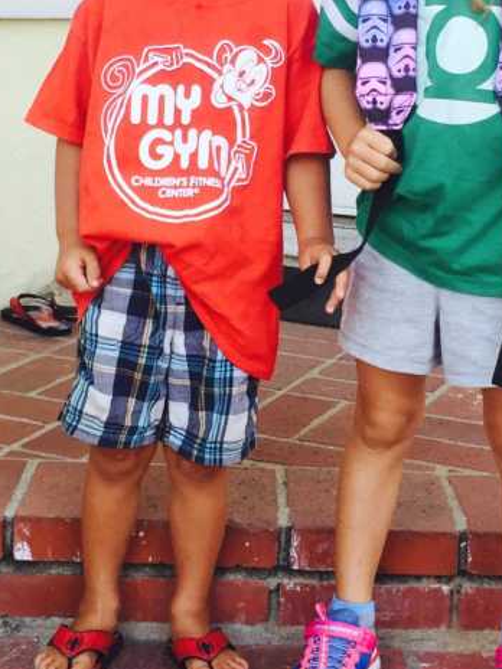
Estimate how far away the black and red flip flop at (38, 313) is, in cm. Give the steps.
Endpoints: (8, 300), (75, 326)
Real size ≈ 17.2 cm
Apparent size = sqrt((75 - 8)^2 + (326 - 300)^2) = 72 px
Focal length ≈ 1250 px
Distance = focal length * real size / apparent size = 1250 * 17.2 / 72 = 298.6 cm
